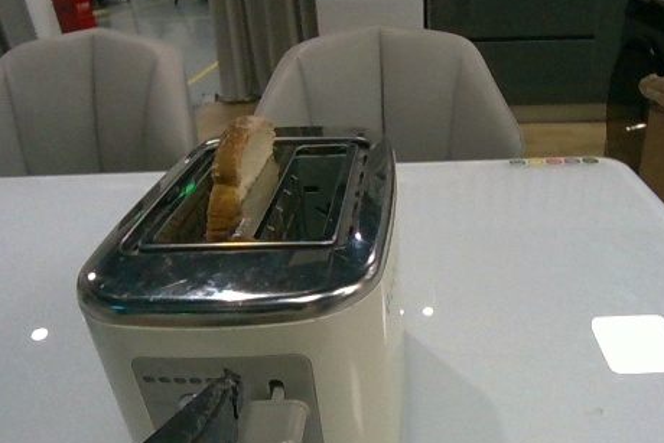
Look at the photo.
1. What's the spacing between the jaw tips and the toaster seen at column 253, row 331?
6.6 in.
